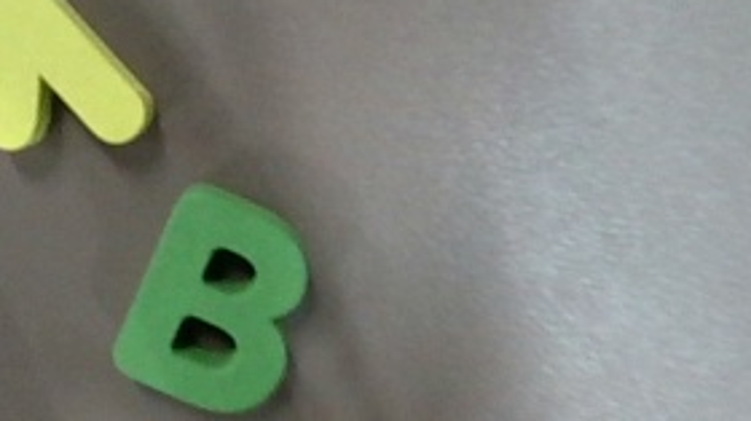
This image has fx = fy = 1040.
Tell me the width of the small green foam letter located at 202,341 in the real world. (Unit: centimetres) A rough figure will do. approx. 2 centimetres
Compute the real length of the small green foam letter located at 202,341. (Unit: centimetres) A rough figure will do. approx. 3 centimetres
